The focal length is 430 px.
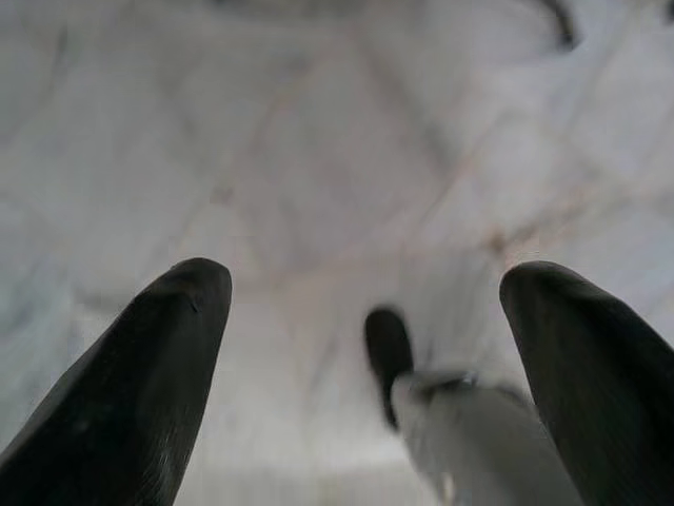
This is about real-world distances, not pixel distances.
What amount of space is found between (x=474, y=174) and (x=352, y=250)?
0.796ft

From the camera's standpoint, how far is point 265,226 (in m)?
0.691

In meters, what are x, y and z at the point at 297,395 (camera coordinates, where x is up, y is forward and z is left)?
(-0.216, 0.649, 0.068)

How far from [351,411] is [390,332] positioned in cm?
13.4

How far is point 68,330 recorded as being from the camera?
25.82 inches

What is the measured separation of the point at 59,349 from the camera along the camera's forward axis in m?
0.645

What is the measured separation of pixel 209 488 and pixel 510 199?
2.135 feet

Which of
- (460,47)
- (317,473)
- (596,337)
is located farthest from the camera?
(460,47)

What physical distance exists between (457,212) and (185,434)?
2.188ft

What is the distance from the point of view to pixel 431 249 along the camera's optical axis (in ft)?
2.242

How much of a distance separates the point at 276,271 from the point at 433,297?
0.821 feet

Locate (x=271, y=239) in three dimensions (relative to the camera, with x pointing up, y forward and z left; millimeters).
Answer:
(22, 683, 113)

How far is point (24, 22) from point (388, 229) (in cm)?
86.5

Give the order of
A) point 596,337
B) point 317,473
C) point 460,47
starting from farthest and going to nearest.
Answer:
point 460,47
point 317,473
point 596,337

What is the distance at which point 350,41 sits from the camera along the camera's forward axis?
0.835 metres

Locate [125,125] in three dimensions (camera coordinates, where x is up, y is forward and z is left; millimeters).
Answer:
(254, 842, 430)

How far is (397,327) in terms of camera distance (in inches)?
26.01

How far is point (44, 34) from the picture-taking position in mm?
868

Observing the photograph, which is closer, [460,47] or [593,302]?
[593,302]

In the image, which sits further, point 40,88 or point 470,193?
point 40,88

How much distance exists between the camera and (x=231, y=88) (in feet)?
2.736

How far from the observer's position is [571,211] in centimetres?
70.9

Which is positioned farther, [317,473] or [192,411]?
[317,473]
